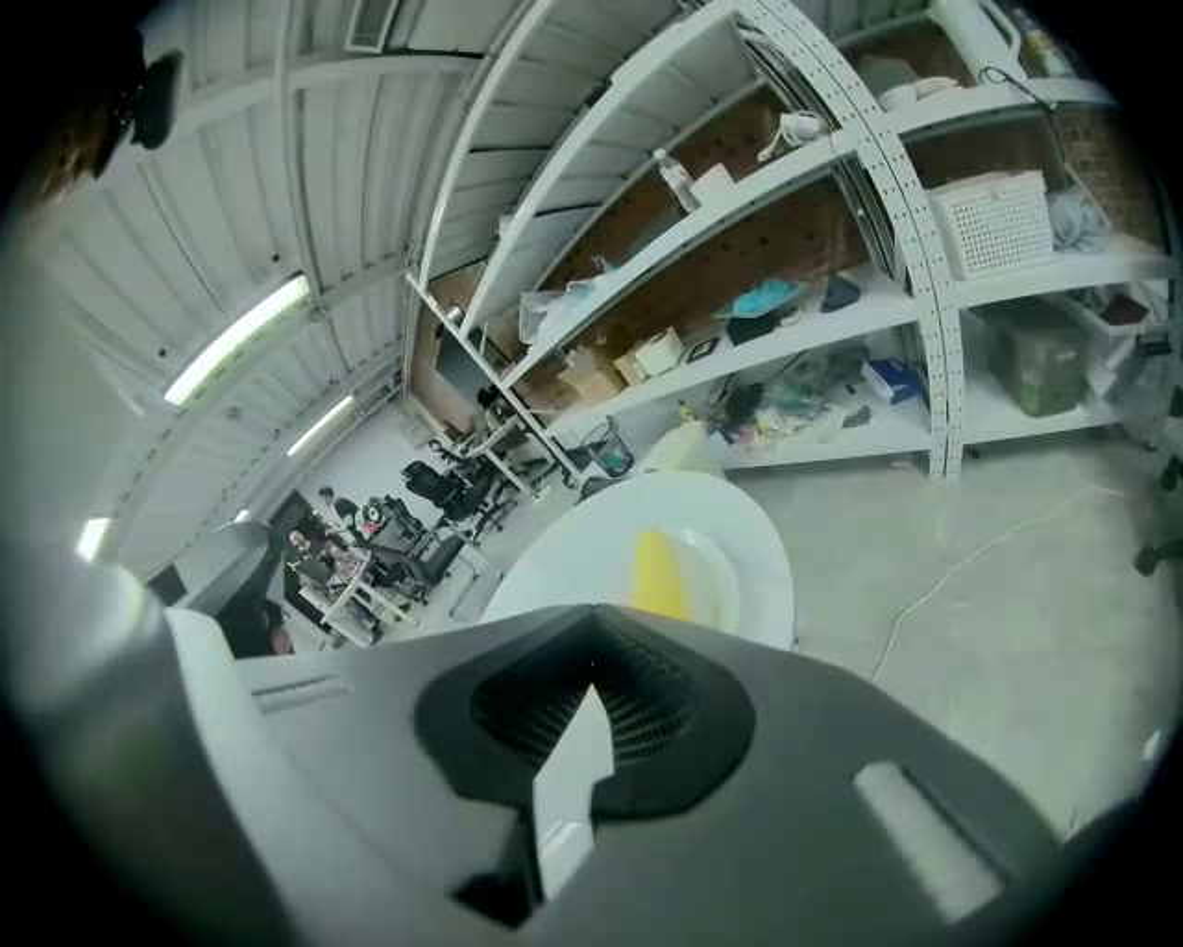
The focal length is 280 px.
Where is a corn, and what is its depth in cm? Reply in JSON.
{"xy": [658, 568], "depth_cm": 27.0}
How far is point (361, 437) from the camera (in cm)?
384.4
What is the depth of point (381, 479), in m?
3.96
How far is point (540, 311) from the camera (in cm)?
115.9
